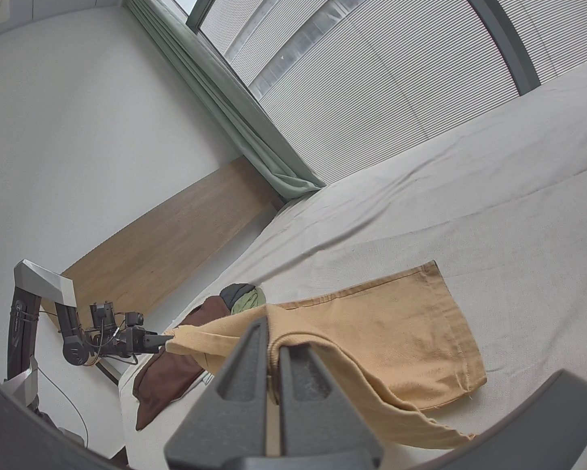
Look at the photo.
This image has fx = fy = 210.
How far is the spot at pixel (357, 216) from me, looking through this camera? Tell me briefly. 26.9 inches from the camera.
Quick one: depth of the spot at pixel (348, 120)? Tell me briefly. Somewhere near 41.2 inches.
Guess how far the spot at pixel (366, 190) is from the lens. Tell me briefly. Approximately 32.4 inches.
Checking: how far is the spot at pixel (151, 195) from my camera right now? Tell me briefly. Depth: 37.7 inches.
